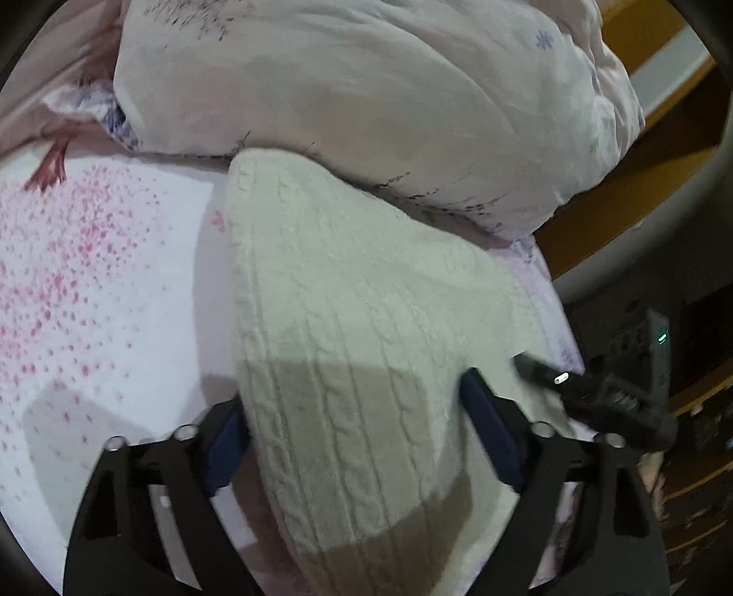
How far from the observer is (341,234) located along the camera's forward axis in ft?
0.46

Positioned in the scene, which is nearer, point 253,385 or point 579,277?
point 253,385

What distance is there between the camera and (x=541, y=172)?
201 millimetres

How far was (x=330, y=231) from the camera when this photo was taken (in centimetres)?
13.6

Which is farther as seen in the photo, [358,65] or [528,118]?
[528,118]

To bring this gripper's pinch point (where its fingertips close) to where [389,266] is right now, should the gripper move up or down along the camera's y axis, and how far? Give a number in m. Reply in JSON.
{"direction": "up", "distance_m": 0.051}

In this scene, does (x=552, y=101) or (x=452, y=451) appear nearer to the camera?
(x=452, y=451)

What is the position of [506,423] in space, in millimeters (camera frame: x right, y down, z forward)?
(46, 41, 78)

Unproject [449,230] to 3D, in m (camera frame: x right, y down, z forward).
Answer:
(0.095, -0.077, 0.307)

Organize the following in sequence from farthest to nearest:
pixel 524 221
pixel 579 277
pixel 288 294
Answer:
pixel 579 277
pixel 524 221
pixel 288 294

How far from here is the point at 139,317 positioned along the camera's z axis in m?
0.09

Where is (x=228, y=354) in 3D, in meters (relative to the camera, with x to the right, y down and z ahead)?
(-0.060, 0.025, 0.112)

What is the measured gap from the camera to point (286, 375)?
0.08 m

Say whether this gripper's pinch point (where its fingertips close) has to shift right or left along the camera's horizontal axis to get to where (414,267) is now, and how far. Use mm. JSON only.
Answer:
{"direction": "right", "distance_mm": 30}

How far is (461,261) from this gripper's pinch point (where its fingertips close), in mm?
124

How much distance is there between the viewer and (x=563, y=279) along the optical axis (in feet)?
4.78

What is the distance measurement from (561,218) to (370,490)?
5.852 feet

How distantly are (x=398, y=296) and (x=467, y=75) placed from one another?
0.467 feet

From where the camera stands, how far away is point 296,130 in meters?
0.14

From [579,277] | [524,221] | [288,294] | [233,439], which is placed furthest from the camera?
[579,277]

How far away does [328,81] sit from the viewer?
0.12m

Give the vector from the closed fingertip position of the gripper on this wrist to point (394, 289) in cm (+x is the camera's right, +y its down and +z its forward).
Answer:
(1.4, -3.9, 0.0)

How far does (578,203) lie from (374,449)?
69.69 inches

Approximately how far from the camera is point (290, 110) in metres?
0.13

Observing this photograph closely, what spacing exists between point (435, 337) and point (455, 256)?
103mm

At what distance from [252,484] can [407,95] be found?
20.9 cm

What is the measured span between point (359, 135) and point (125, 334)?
0.17 m
